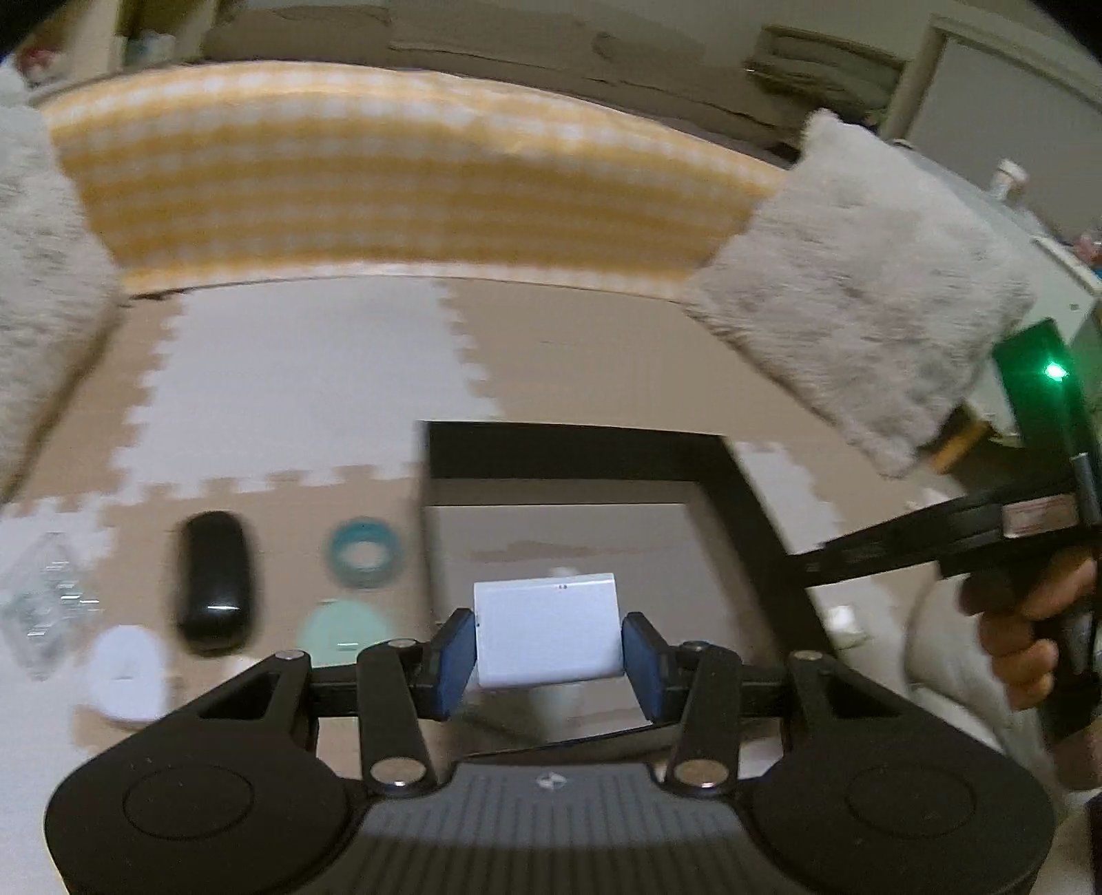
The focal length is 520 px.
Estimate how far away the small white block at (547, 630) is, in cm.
14.9
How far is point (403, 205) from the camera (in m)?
0.44
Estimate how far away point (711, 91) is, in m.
1.36
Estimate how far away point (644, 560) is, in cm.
32.8
